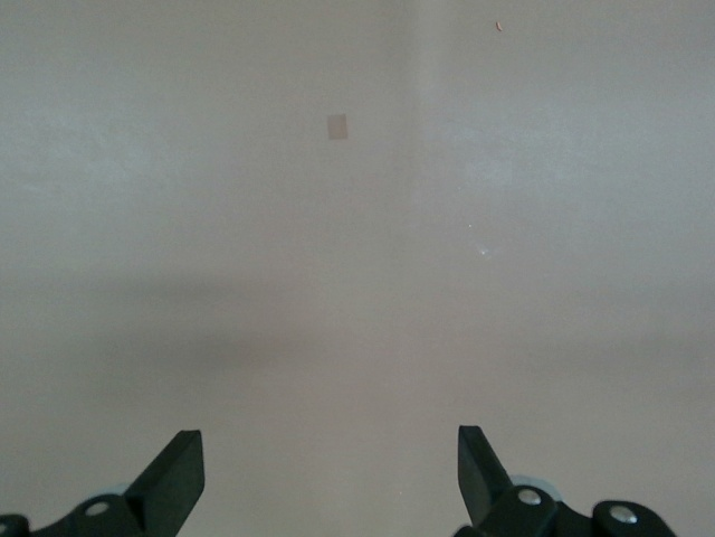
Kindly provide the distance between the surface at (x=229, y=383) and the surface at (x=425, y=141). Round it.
Somewhere around 41 cm.

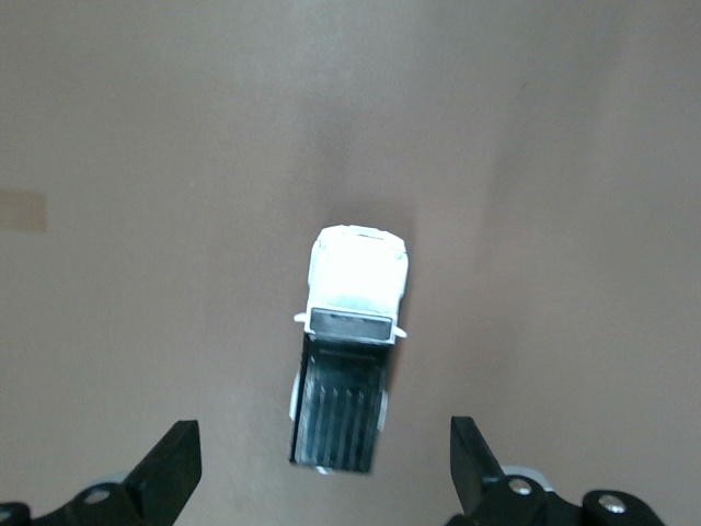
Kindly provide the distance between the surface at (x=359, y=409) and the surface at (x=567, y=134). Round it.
Somewhere around 18 cm.

